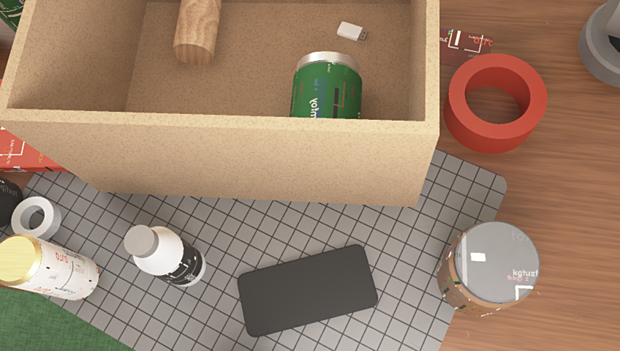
Is the spot at pixel (93,30) less than 60 inches out from the lens? (yes/no) yes
Is the bottle @ (165,254) less than 9 inches out from the lens? (yes/no) no
Is the plug @ (352,31) less than 39 inches out from the lens? (yes/no) yes
Is the spot at pixel (24,145) less than 20 inches out from the lens? (yes/no) no
Is the phone @ (306,290) less than 50 inches out from the lens? (yes/no) yes
Is the spot at pixel (297,314) less than 10 inches out from the lens? (yes/no) no
Assess if the spot at pixel (194,66) is at a larger distance from the camera than the spot at pixel (495,216). (yes/no) yes
what's the real distance the phone @ (306,290) to the bottle @ (165,254) 7 inches
